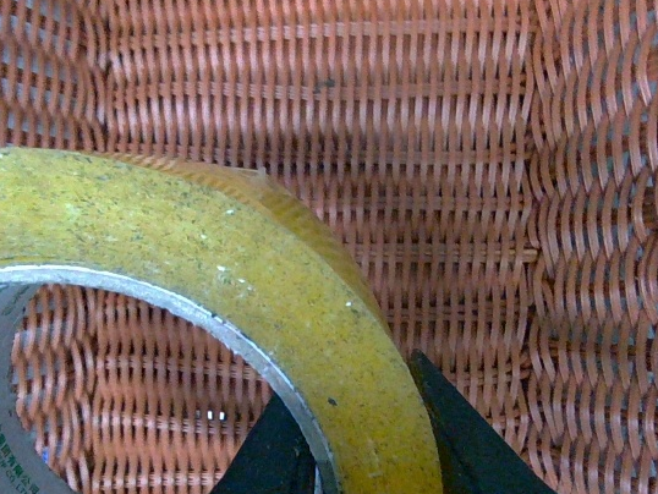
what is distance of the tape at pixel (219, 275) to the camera 6.5 centimeters
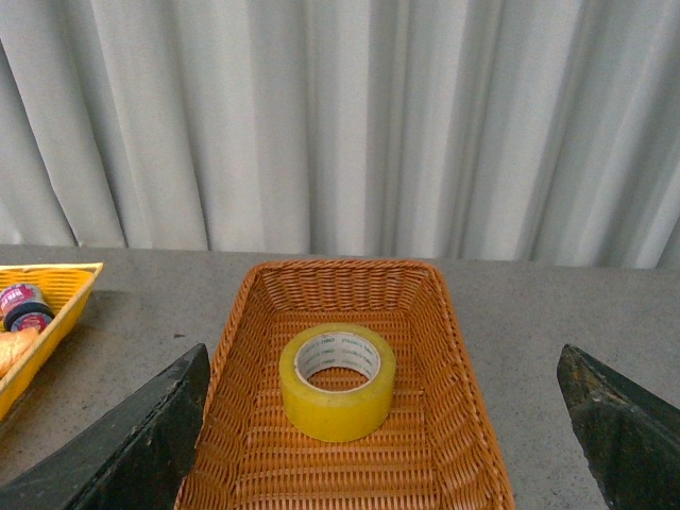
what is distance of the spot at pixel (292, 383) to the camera 38.0 centimeters
